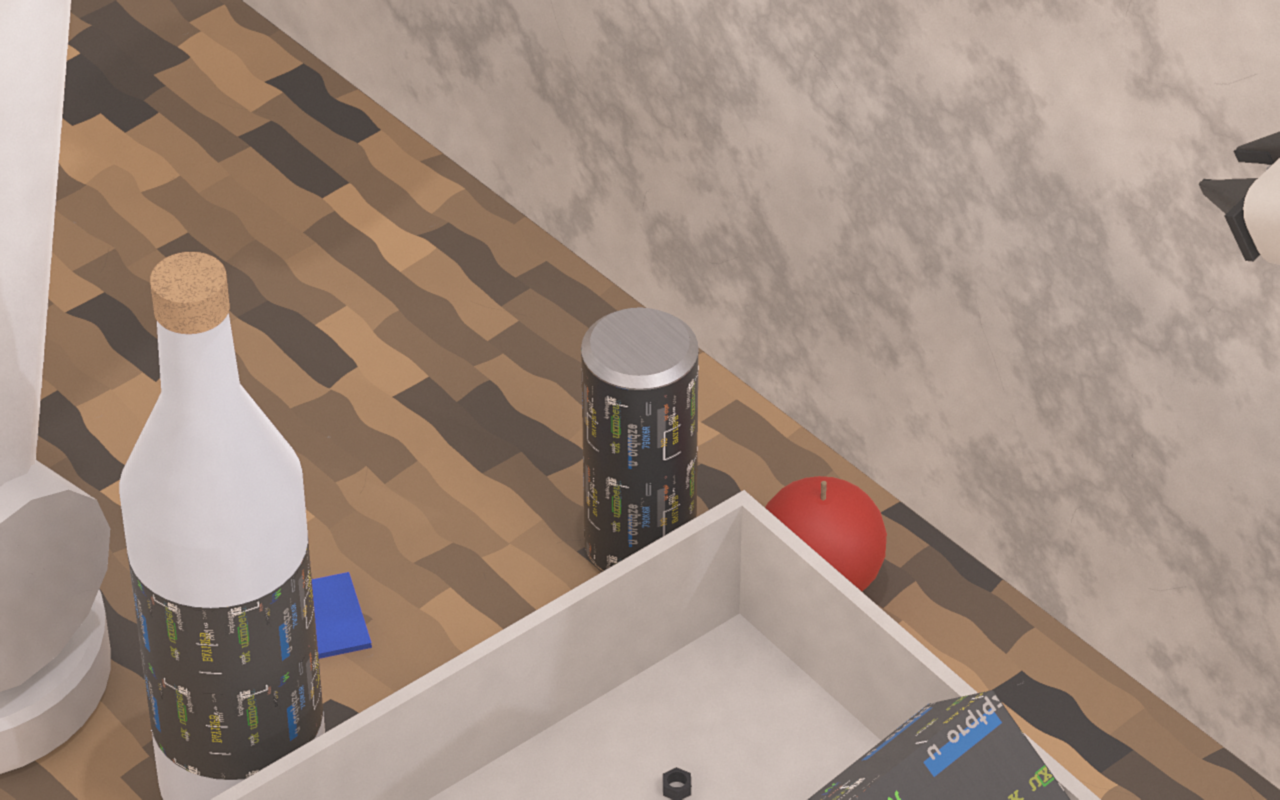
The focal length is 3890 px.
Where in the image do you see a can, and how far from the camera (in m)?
(638, 431), 1.758 m

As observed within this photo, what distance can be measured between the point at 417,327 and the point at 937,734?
0.489 metres

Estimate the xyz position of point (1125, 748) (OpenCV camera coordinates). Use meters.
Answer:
(0.219, 0.157, 1.758)

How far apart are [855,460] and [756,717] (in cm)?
52.8

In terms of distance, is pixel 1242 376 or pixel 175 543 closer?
pixel 175 543

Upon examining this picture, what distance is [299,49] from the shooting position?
83.41 inches

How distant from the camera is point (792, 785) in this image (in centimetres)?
173.9

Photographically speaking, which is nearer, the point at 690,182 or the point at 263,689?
the point at 263,689

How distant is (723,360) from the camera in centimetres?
234.1

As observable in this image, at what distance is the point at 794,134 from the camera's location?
85.23 inches

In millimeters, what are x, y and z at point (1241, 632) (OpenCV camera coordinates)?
(319, 123, 2063)

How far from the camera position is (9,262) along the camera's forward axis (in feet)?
5.290

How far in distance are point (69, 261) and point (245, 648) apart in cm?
41.8

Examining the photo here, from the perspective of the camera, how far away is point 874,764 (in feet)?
5.221

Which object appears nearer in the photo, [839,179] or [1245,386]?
[1245,386]

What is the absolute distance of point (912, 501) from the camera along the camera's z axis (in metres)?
2.253

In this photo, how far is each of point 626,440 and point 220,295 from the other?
28.4 cm

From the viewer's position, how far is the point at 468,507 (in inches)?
73.55
